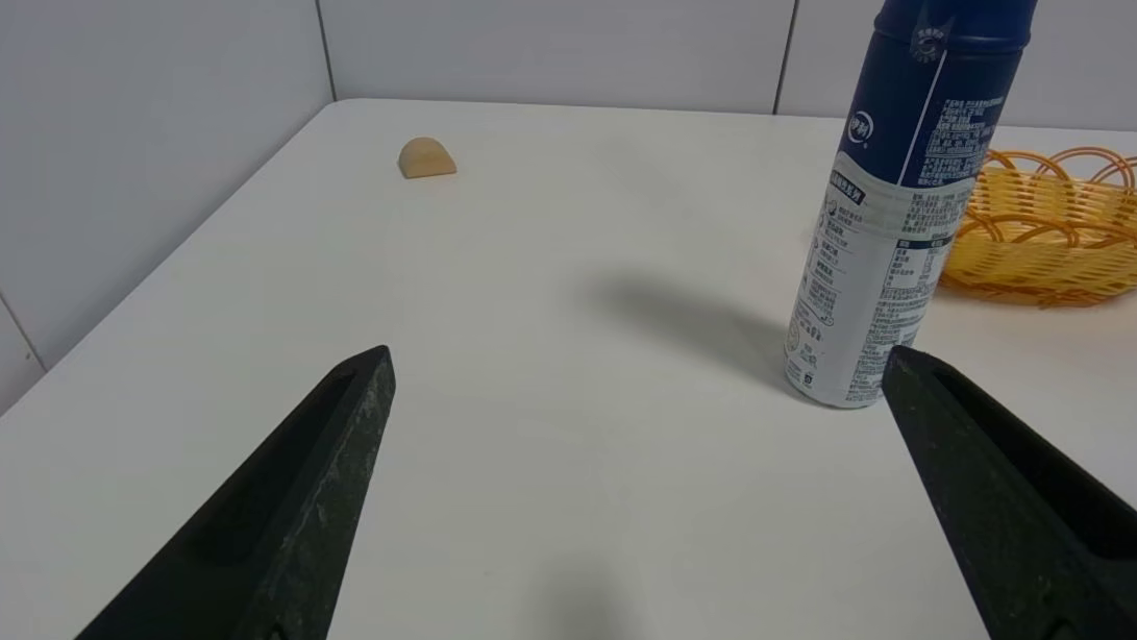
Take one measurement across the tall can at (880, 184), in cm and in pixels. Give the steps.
Real size ≈ 4.8 cm
Edges: (831, 167), (963, 215)
Size in pixels = √((963 - 831)² + (215 - 167)²) = 140 px
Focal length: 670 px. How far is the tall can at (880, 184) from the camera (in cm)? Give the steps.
Depth = focal length · real size / size in pixels = 670 · 4.8 / 140 = 23.0 cm
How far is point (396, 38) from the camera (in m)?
0.579
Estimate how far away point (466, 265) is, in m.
0.375
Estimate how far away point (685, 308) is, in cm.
34.6
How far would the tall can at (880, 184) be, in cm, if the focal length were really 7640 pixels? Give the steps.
Depth = focal length · real size / size in pixels = 7640 · 4.8 / 140 = 261.9 cm
